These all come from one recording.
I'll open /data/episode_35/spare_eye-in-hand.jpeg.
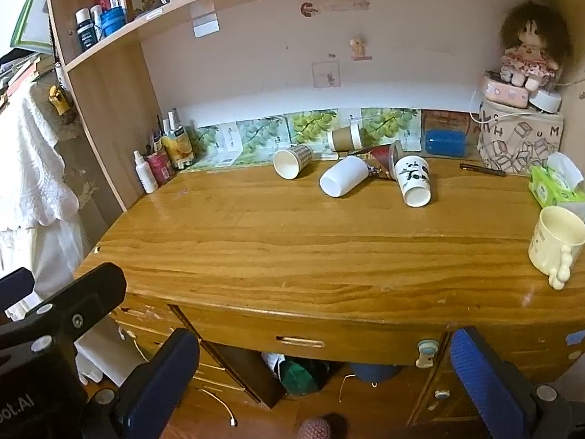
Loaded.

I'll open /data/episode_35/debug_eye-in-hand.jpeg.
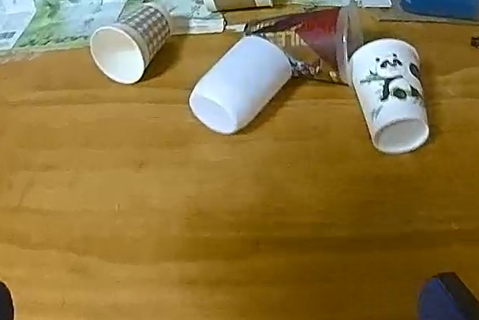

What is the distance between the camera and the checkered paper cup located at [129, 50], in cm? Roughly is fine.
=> ~51 cm
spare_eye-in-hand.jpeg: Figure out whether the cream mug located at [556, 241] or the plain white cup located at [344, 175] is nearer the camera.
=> The cream mug
